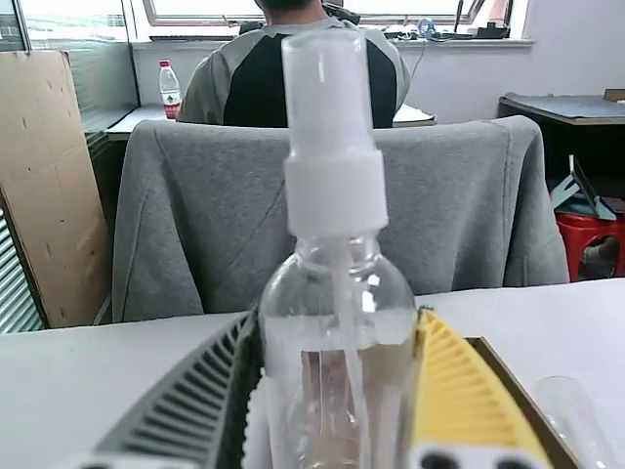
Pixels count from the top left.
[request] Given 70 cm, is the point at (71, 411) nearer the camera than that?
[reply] Yes
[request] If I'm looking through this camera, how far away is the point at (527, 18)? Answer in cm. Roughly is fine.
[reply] The camera is 202 cm from the point at (527, 18).
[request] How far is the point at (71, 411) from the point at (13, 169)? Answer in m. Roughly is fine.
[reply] Roughly 0.61 m in a straight line.
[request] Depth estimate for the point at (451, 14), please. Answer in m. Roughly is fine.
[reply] Estimated at 2.08 m.
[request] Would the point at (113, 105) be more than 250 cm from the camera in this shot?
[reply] No
